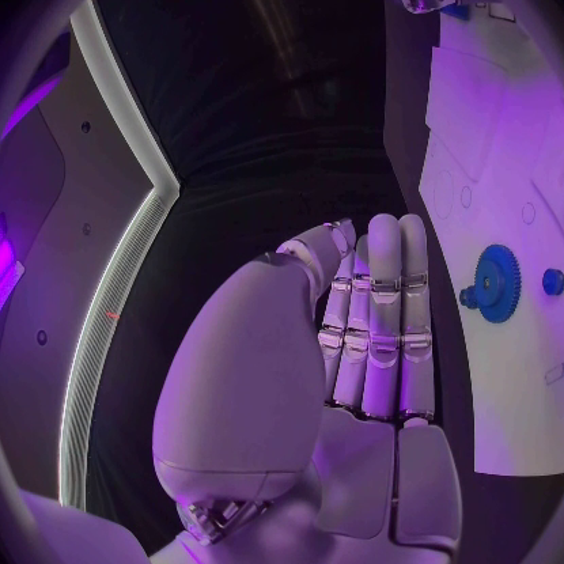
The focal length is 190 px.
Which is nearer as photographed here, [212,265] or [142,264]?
[212,265]

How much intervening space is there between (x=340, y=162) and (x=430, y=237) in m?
0.705

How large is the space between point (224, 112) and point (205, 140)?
0.280m

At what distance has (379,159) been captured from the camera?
73.7cm

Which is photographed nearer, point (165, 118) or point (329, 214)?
point (329, 214)

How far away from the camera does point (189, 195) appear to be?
1.345m

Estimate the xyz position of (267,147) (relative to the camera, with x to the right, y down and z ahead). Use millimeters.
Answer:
(-104, -689, 1067)

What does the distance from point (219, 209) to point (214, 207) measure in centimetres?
7.2

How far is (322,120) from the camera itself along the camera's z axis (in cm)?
85.7

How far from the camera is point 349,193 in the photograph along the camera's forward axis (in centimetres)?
73.5

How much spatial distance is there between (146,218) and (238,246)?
998 millimetres

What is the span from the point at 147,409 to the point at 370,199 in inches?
48.67

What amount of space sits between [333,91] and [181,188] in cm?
140.0

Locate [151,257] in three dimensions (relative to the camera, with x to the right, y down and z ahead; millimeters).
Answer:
(-941, -153, 1144)

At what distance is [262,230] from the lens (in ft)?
2.727

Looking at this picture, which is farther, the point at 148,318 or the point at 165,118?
the point at 165,118

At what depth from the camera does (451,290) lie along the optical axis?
18.6cm

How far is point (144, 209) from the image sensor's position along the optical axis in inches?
48.06

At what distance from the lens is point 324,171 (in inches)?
33.50

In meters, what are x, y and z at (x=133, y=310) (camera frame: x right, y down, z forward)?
(-0.944, 0.128, 0.952)

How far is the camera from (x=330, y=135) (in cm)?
88.0
